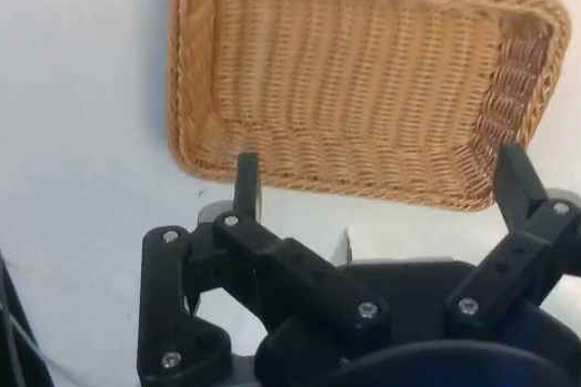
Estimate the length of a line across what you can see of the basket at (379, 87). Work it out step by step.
Real size ~ 30.0 cm
Opposite edges: (167, 70), (547, 103)
Size in the image = sqrt((547 - 167)**2 + (103 - 70)**2) = 381 px
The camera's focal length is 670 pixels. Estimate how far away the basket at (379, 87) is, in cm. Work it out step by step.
Distance from the camera = focal length * real size / size in the image = 670 * 30.0 / 381 = 52.8 cm
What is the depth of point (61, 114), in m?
0.62
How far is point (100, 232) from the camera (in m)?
0.72
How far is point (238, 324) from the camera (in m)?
0.81
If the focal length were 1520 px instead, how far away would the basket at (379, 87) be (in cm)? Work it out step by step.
Distance from the camera = focal length * real size / size in the image = 1520 * 30.0 / 381 = 119.7 cm
